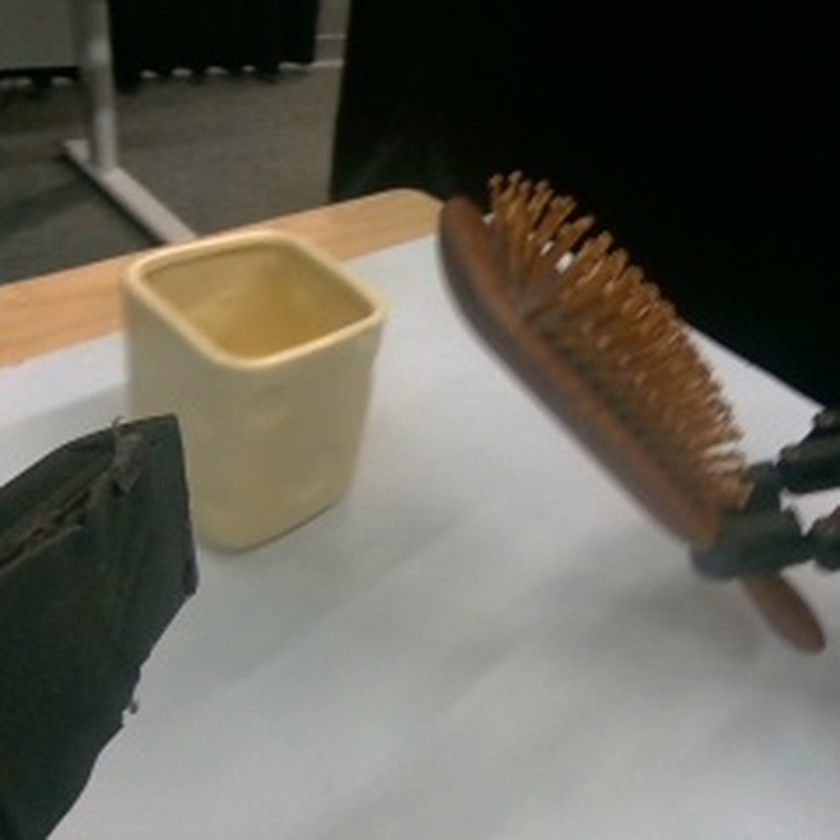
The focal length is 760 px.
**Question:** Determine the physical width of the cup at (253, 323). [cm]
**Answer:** Approximately 9.6cm.

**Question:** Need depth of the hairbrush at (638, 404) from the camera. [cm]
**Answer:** Approximately 21.8cm.

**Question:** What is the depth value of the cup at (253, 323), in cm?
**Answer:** Approximately 35.4cm.

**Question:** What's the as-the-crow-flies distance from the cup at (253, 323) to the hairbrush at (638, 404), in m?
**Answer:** Approximately 0.209m.

